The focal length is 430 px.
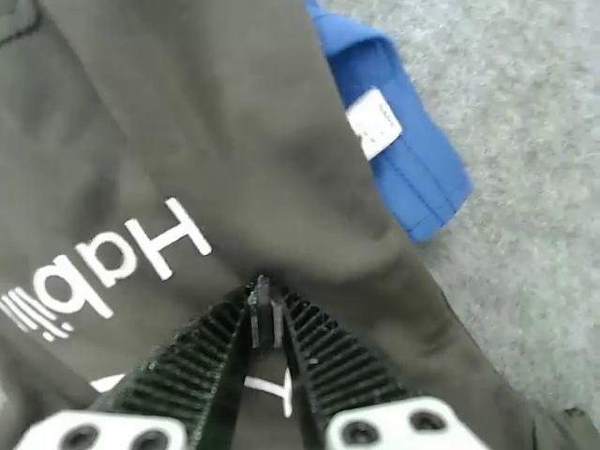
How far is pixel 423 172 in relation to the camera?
137mm

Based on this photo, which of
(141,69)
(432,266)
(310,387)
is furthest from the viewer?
(432,266)

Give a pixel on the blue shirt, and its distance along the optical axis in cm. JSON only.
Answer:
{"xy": [404, 168], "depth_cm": 13.6}

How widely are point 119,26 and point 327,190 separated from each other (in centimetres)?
7.0

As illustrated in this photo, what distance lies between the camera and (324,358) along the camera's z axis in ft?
0.308

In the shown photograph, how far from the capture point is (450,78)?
17.4 centimetres

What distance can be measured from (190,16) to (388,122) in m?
0.061

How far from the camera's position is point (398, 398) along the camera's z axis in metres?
0.080

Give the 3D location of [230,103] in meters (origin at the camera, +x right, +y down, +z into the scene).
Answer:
(-0.017, -0.032, 0.118)

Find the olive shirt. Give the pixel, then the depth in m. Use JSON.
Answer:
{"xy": [187, 142], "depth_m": 0.121}

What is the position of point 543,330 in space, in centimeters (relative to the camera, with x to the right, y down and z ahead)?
(10.1, 4.3, 17.1)

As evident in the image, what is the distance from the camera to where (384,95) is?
0.131m

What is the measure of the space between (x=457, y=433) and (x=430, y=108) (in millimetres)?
132

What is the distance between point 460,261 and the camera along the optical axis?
6.68 inches

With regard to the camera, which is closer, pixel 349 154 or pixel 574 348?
pixel 349 154

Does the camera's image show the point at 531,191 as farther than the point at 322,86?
Yes

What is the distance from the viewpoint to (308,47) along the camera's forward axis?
11.5 centimetres

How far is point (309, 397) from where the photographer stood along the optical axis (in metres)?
0.083

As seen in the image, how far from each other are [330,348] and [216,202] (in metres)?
0.055
